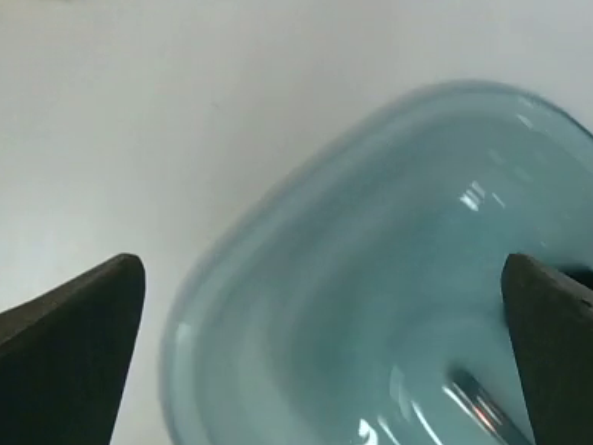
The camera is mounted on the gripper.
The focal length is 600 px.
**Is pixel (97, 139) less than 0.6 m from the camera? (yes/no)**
Yes.

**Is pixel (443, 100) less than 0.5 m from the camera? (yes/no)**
Yes.

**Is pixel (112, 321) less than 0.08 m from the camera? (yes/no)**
No.

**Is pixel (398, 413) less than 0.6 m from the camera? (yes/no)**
Yes.

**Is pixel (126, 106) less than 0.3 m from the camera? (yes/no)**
No.

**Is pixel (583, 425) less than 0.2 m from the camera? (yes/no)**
Yes.

